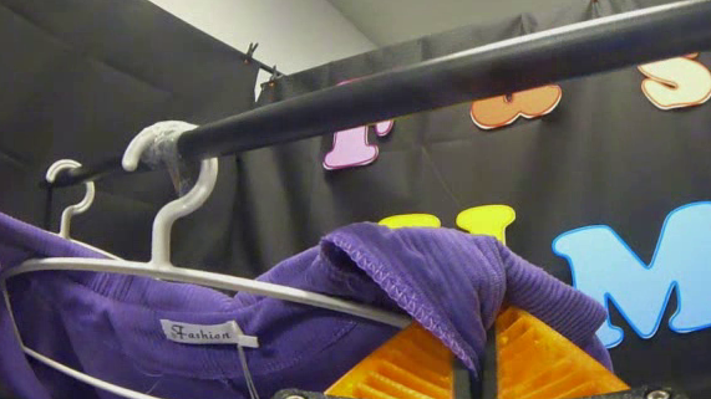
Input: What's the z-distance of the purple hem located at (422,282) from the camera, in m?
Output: 0.124 m
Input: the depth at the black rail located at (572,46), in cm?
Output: 9.4 cm
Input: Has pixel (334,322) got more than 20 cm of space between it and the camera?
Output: Nope
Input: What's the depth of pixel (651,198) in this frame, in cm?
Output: 61.0 cm
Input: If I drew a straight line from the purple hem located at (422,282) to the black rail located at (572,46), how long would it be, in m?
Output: 0.094 m
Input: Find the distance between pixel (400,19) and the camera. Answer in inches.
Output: 107.2 in
